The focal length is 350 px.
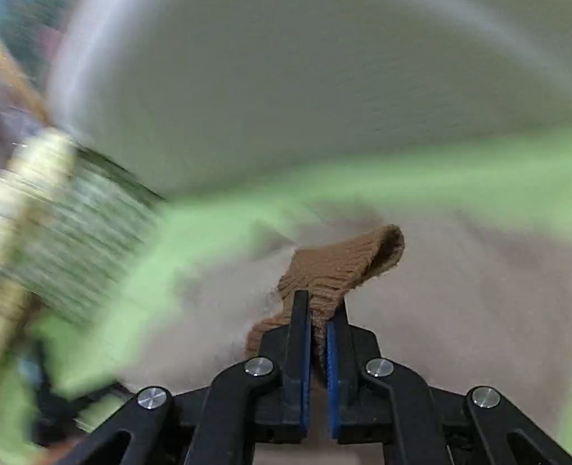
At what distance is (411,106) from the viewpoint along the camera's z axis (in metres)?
0.264

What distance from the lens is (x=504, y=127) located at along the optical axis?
23.5cm

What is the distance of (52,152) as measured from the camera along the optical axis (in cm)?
64.6

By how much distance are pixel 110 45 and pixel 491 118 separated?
1.412 ft

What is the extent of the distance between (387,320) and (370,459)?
112 mm

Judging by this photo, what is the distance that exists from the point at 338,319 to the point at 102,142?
1.879ft

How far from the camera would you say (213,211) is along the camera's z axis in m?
0.516

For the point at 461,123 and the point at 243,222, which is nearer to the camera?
the point at 461,123

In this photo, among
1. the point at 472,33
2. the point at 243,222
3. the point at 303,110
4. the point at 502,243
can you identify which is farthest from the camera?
the point at 243,222

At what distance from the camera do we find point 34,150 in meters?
0.683

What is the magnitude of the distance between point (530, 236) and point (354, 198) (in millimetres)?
173

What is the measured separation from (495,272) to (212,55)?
316 mm

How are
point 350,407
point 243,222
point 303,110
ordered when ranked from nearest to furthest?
point 350,407
point 303,110
point 243,222

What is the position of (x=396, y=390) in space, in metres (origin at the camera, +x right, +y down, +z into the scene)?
(0.025, 0.037, 0.072)

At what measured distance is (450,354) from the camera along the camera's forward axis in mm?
218

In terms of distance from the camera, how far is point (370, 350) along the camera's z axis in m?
0.091

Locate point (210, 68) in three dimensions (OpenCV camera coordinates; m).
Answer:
(-0.079, -0.163, 0.317)

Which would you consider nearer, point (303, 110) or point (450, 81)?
point (450, 81)

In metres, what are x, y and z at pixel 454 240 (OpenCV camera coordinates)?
(0.137, 0.008, 0.263)

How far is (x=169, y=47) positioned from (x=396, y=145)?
25.3 cm

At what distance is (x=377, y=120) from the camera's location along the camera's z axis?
291mm

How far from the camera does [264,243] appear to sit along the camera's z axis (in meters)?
0.401

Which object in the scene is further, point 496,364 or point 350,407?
point 496,364
